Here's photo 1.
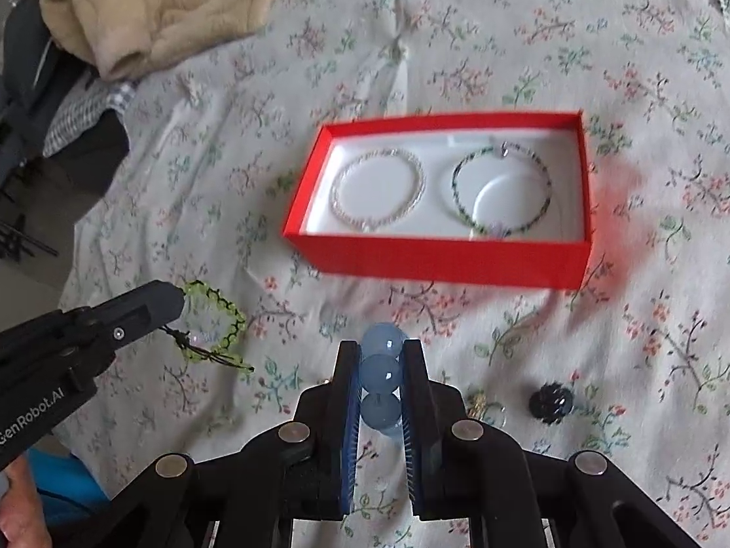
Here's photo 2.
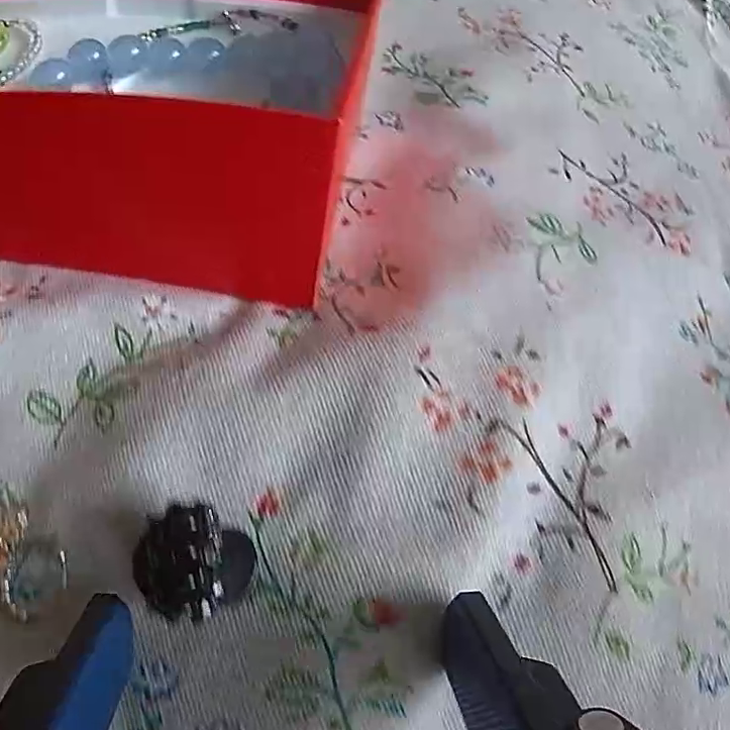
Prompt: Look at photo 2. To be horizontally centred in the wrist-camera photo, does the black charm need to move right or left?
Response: Right.

